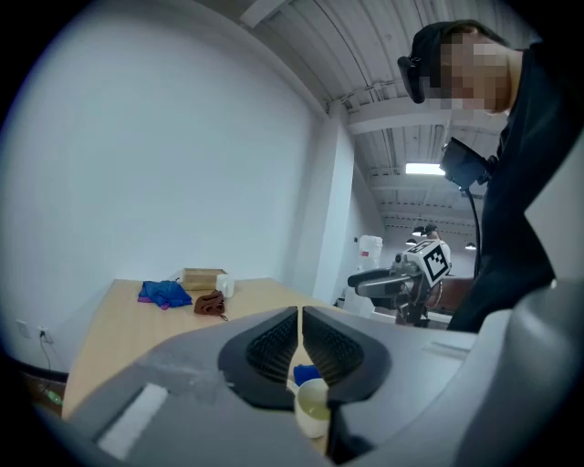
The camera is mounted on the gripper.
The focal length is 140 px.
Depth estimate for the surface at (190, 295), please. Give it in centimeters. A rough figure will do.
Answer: Close to 50 cm.
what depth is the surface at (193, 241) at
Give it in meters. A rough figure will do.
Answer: It's about 0.65 m away.
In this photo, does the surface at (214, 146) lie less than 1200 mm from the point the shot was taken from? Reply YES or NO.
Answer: YES
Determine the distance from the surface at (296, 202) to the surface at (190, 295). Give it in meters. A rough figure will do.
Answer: About 1.02 m apart.
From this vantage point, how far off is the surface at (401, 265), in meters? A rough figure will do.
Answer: Estimated at 0.22 m.
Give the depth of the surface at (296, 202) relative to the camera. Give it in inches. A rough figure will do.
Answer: I'd estimate 47 in.
